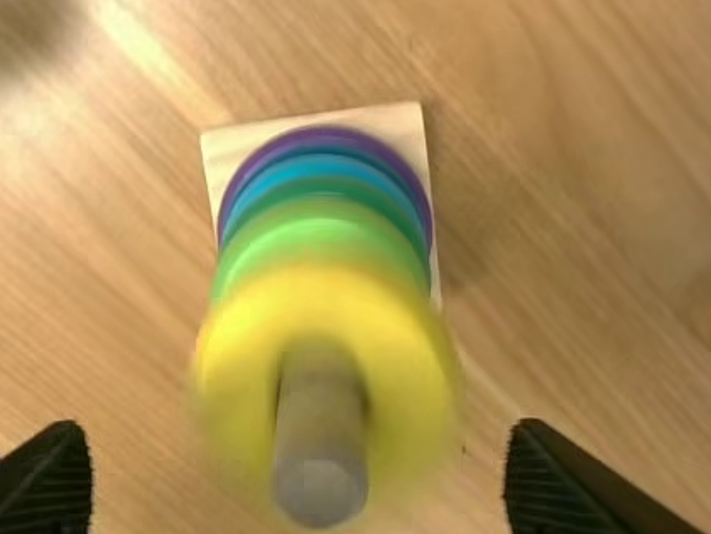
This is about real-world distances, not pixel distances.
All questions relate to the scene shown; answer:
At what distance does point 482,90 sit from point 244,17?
0.10m

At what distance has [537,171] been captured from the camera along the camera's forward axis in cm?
26.9

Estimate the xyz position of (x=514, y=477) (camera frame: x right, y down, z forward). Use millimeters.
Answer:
(22, 29, 96)

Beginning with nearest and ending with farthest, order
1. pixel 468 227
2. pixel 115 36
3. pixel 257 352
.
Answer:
pixel 257 352 < pixel 115 36 < pixel 468 227

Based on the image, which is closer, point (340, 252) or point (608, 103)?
point (340, 252)

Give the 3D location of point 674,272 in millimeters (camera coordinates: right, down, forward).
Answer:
(132, 2, 285)

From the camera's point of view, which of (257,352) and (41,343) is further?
(41,343)

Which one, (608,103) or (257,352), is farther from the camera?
(608,103)

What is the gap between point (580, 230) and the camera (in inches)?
10.92

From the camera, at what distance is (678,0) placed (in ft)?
0.83

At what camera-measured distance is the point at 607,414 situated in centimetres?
30.2

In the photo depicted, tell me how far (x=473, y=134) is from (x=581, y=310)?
8.9 cm

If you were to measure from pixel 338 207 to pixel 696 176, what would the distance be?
0.607 feet

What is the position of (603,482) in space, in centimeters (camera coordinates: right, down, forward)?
(2.7, 2.3, 7.6)

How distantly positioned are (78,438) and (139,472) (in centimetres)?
22.4

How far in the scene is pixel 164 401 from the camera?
0.29 meters

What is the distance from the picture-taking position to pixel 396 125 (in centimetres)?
24.2

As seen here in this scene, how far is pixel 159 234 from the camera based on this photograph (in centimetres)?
26.7

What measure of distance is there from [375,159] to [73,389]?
0.570ft

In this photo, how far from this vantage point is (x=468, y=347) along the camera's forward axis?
28.9 centimetres

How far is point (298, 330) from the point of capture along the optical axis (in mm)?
122

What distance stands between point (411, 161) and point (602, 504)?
185mm

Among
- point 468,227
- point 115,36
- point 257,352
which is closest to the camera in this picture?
point 257,352
